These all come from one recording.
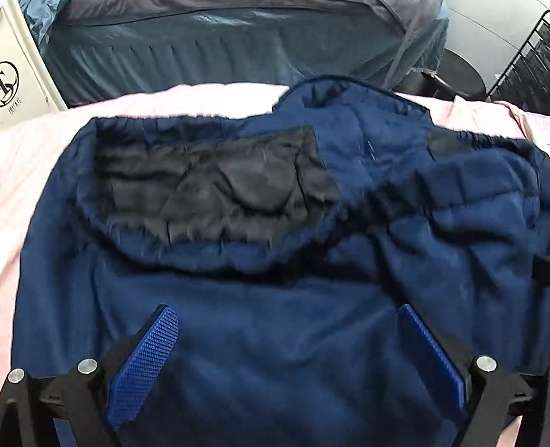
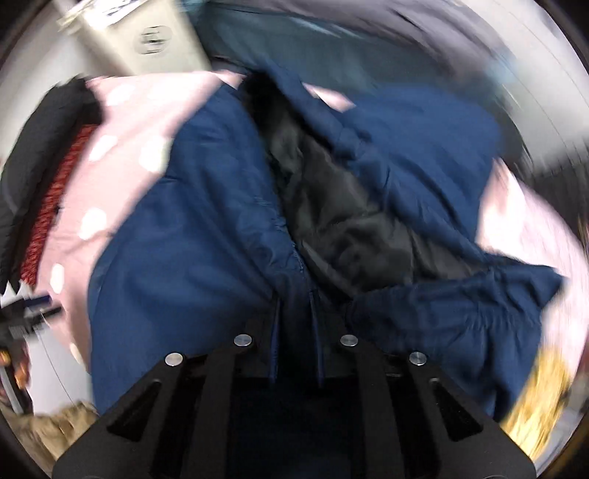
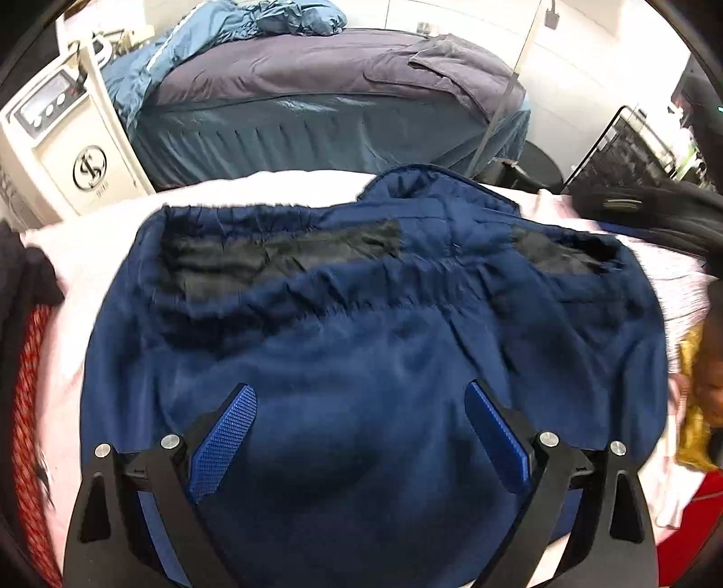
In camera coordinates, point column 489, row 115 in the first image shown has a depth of 37.1 centimeters.
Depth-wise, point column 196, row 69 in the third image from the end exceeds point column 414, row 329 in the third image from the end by 74.8 centimeters.
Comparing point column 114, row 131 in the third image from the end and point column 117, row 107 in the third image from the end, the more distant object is point column 117, row 107 in the third image from the end.
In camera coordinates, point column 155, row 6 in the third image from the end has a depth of 63.7 centimeters.
